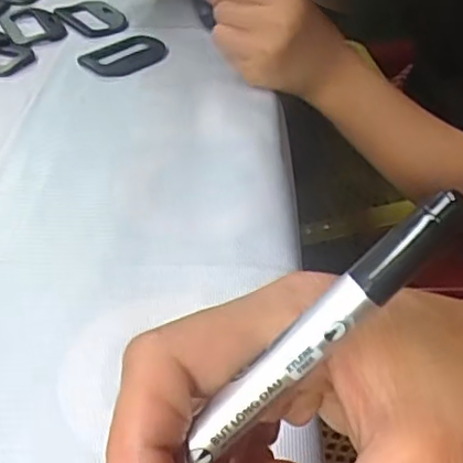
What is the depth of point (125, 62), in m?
0.48
